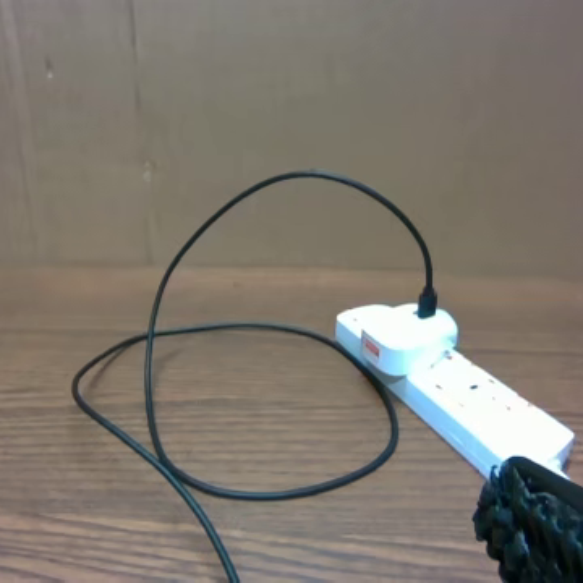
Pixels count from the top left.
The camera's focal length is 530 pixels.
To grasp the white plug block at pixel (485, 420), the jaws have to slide right.
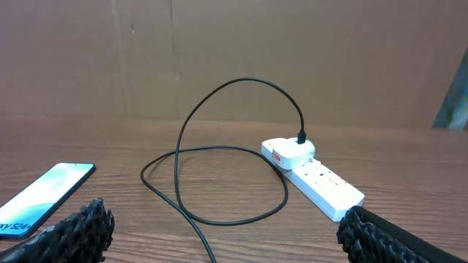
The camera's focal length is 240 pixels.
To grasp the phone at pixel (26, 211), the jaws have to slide left.
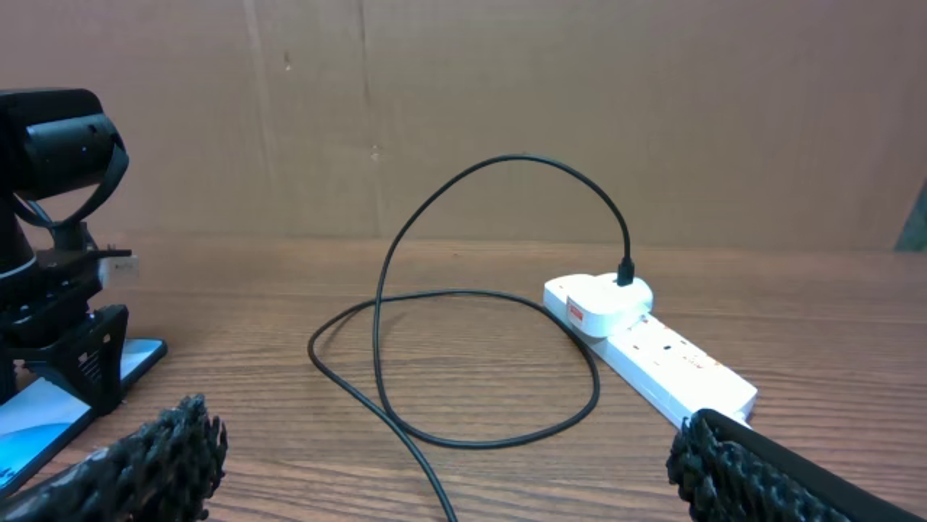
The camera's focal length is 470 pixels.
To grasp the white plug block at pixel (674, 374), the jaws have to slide right.
